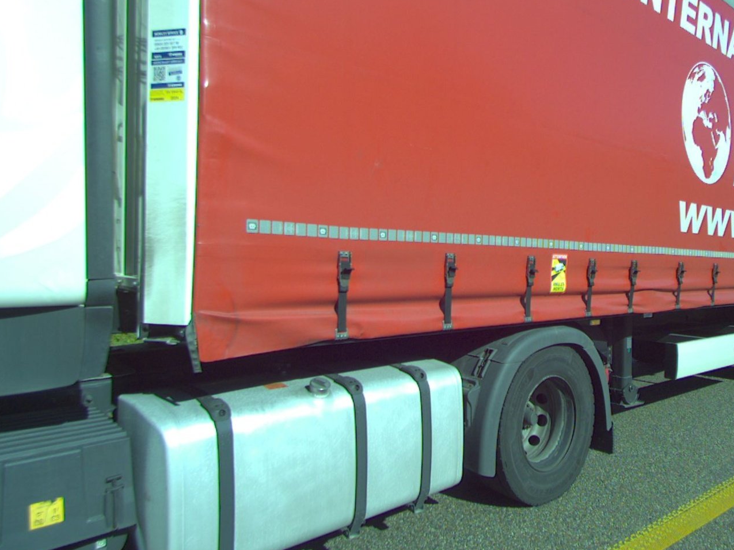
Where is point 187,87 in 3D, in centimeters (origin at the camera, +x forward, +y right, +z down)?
(228, -69, -70)

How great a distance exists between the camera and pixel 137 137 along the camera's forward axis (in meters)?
2.10

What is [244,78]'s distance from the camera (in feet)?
7.49

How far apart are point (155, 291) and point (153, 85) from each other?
0.70 metres

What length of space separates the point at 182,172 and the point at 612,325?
352 centimetres

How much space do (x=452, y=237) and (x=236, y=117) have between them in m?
1.18

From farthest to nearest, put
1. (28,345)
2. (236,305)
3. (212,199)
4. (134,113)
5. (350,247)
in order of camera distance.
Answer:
(28,345)
(350,247)
(212,199)
(236,305)
(134,113)

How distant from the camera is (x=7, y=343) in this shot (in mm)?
3956

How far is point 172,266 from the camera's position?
94.5 inches

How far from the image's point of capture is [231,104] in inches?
89.5

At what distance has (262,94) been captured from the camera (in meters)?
2.31

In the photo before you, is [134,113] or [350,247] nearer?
[134,113]

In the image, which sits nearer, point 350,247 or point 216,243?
point 216,243

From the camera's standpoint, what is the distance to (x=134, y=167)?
2087mm

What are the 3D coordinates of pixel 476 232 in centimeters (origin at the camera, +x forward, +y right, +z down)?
(314, 61, -23)

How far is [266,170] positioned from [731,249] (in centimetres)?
471

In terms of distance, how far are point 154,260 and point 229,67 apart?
2.53 feet

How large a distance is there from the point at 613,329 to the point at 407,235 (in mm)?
2933

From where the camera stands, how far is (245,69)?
228cm

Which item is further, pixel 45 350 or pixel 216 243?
pixel 45 350

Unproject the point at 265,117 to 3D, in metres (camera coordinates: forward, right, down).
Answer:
(2.32, -0.40, -0.61)

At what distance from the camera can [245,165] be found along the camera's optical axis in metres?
2.27

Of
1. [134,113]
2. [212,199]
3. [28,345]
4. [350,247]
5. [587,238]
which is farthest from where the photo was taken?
[28,345]
